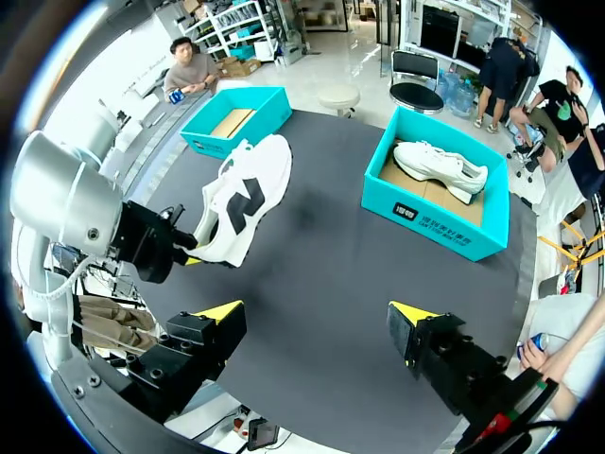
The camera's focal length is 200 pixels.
### I want the one farther from the camera, the spot at pixel (327, 362) or the spot at pixel (314, 213).
spot at pixel (314, 213)

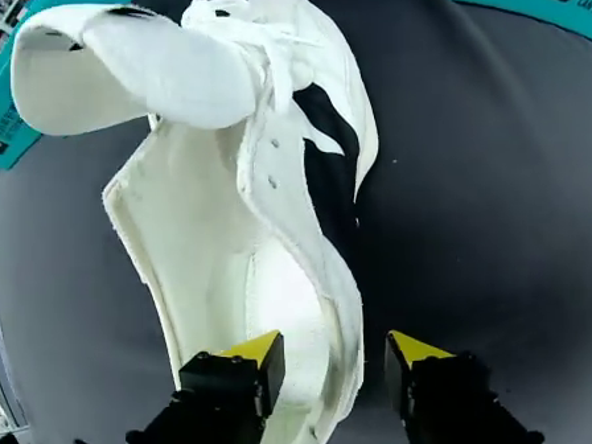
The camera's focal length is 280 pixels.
### I want the one farther from the camera, the spot at pixel (456, 292) or the spot at pixel (132, 364).
spot at pixel (132, 364)

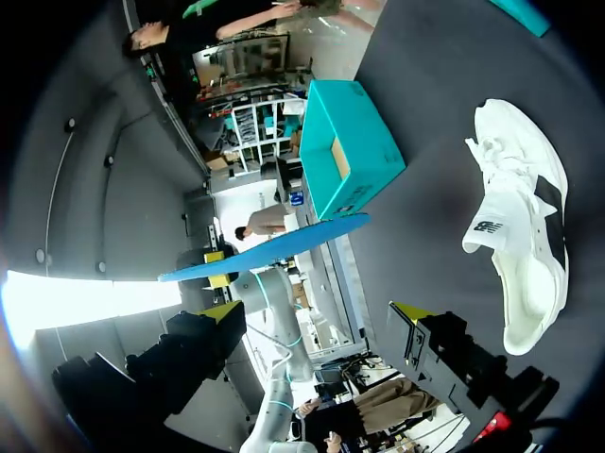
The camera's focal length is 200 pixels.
### I want the one farther from the camera, the spot at pixel (337, 286) or the spot at pixel (269, 187).
spot at pixel (269, 187)

